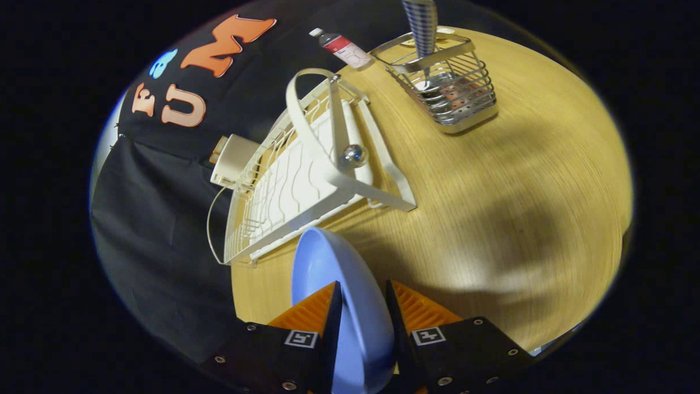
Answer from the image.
Prompt: Which one is more in the foreground, point (211, 274) or point (406, 98)?
Response: point (406, 98)

Prompt: Which one is more in the foreground, the white dish rack at (297, 177) or point (394, 168)?
Response: point (394, 168)

Prompt: Which one is more in the foreground, point (446, 218) or the wooden worktop at (503, 223)?
Response: the wooden worktop at (503, 223)

Prompt: Which one is more in the foreground, point (308, 77) or point (388, 148)?
Response: point (388, 148)

Prompt: Guess how far point (319, 130) is from the lens. Use cm.
Response: 33.2 cm

